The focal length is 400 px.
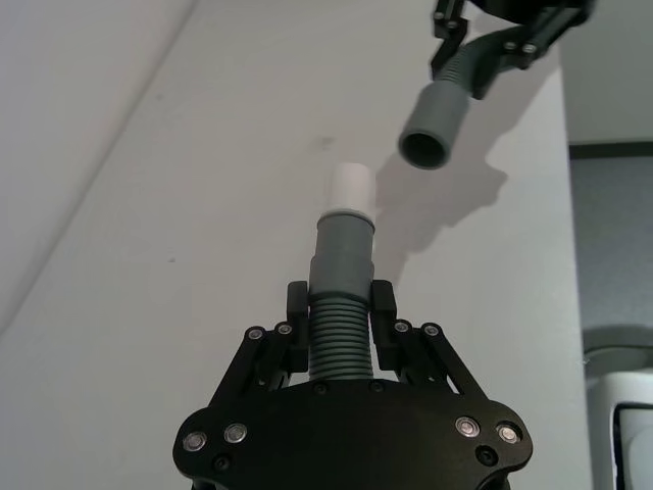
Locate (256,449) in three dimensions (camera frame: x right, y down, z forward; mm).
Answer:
(-16, 47, 92)

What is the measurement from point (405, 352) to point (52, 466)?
0.251 meters

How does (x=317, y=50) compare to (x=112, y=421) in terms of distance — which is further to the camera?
(x=317, y=50)

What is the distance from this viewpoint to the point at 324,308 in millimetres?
153

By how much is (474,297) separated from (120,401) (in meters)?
0.251

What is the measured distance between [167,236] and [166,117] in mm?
201

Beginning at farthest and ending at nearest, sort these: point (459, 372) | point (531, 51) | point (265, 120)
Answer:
point (265, 120), point (531, 51), point (459, 372)

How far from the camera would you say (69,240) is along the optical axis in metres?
0.380

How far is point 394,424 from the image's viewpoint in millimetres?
99

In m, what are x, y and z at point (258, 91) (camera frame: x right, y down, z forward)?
(-0.082, -0.190, 0.490)

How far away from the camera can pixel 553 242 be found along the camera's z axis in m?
0.285

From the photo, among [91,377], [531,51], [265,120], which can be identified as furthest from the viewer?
[265,120]

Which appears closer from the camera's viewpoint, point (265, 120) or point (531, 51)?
point (531, 51)

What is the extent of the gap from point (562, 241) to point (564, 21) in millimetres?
147

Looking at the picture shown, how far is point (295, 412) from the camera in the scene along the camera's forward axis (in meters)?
0.101

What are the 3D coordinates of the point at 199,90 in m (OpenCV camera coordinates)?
(-0.163, -0.203, 0.517)

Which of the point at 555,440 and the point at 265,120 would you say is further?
the point at 265,120

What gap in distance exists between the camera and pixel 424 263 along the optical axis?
0.297m

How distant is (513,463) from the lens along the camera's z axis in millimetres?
92

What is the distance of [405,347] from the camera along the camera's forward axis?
140 millimetres

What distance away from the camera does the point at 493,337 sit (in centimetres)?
25.8

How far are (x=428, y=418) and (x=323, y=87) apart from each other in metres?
0.432

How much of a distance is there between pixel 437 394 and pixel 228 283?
235 millimetres
